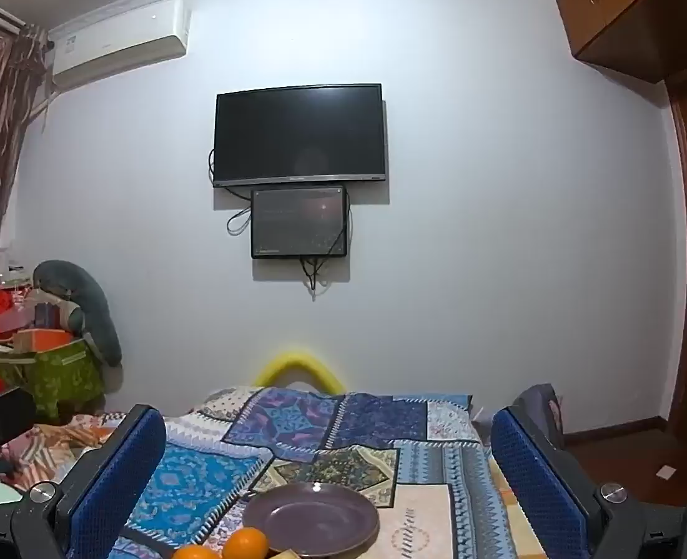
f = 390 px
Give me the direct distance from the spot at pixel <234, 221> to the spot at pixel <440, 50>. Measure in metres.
1.23

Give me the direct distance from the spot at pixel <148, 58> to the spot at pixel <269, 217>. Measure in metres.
1.12

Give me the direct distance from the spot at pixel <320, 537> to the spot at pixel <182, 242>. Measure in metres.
1.45

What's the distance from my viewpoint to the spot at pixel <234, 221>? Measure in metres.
1.59

